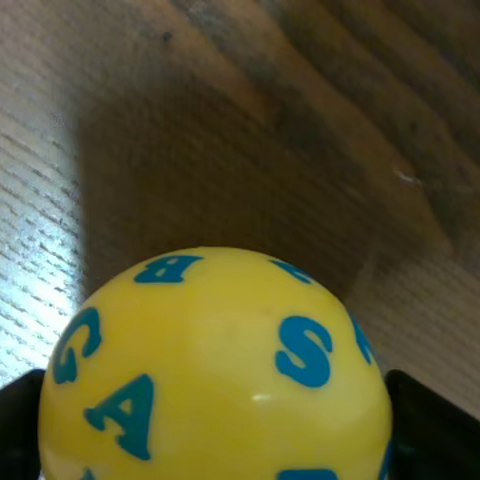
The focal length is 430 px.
[INFO] fingertip-to-yellow ball distance: 36 millimeters.
